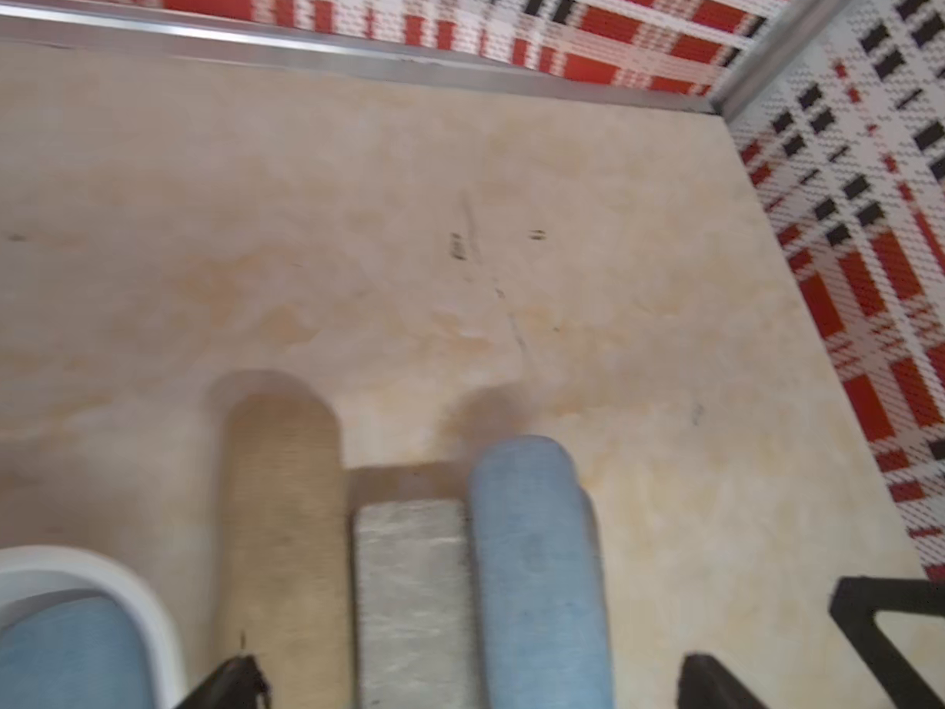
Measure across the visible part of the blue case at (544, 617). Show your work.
Real span ≈ 6.2 cm
Edges: (482, 624), (604, 612)
Apparent span = √((604 − 482)² + (624 − 612)²) = 123 px
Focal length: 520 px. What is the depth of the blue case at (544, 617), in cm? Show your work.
Distance from the camera = focal length × real span / apparent span = 520 × 6.2 / 123 = 26.2 cm
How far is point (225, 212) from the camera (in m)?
0.330
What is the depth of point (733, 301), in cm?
49.4
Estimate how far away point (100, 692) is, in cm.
20.8
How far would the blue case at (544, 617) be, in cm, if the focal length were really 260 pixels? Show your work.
Distance from the camera = focal length × real span / apparent span = 260 × 6.2 / 123 = 13.1 cm
